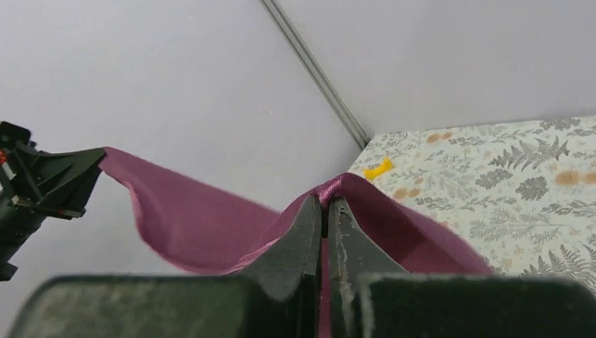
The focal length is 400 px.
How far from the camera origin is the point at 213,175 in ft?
3.246

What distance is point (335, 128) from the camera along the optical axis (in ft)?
4.006

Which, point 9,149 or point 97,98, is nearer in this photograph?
point 9,149

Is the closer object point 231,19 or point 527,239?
point 527,239

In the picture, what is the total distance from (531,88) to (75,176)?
83.3 centimetres

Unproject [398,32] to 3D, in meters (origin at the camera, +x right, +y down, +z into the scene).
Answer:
(0.233, -0.316, 0.905)

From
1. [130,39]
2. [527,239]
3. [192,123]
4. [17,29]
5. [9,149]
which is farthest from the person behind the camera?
[192,123]

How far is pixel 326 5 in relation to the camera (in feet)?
3.196

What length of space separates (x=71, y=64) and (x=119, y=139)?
16.9 cm

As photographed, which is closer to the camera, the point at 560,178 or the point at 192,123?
the point at 560,178

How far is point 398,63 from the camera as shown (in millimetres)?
974

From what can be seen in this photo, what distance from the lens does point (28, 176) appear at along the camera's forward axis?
1.569 ft

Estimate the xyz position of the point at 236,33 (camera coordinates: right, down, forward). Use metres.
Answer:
(-0.154, -0.344, 1.022)

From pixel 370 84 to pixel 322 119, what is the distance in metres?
0.186

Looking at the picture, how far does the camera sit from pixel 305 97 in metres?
1.157

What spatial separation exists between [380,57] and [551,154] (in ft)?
1.493

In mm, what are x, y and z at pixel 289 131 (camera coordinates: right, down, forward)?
(-21, -106, 1124)

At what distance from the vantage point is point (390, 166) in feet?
3.461

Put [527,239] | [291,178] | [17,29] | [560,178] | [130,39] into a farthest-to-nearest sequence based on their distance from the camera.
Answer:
[291,178] > [130,39] > [17,29] > [560,178] > [527,239]

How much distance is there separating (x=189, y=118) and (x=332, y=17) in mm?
430

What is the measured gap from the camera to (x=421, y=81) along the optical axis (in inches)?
38.10

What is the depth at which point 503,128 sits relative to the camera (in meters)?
0.889

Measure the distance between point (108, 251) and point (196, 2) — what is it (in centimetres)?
59.3
